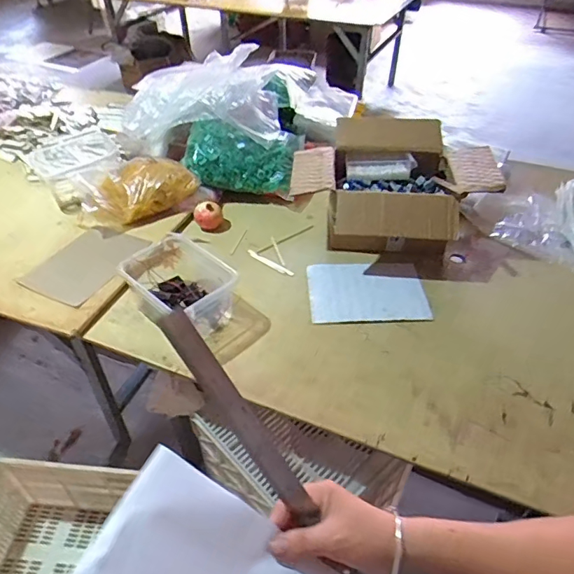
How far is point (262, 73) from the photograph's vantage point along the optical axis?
165.3 cm

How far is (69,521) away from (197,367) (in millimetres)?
1444

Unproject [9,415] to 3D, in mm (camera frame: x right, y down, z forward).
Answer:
(-1078, 499, 1863)

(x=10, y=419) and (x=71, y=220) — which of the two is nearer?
(x=71, y=220)

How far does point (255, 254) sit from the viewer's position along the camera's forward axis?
1323 mm

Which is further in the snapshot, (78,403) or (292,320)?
(78,403)

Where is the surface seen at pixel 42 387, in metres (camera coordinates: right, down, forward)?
(-1.005, 0.412, 1.969)

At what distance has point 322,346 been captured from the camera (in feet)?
3.549

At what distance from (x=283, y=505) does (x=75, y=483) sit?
122.7 centimetres

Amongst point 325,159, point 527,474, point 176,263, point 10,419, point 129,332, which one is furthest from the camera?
point 10,419

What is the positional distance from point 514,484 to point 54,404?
67.61 inches

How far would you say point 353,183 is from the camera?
4.285 ft

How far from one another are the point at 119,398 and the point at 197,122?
3.013 feet

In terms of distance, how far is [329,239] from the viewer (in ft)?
4.360

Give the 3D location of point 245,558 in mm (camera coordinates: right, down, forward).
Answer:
(-37, 240, 423)

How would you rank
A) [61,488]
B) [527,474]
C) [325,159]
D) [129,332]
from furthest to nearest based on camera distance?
[61,488] > [325,159] > [129,332] > [527,474]

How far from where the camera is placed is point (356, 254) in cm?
133.4

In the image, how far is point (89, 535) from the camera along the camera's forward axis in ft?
4.937

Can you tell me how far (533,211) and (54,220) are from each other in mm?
1446

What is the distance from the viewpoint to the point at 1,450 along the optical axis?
1765mm

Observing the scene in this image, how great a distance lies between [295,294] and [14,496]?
110.5 cm

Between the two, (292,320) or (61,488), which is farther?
(61,488)

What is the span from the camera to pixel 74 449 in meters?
1.736
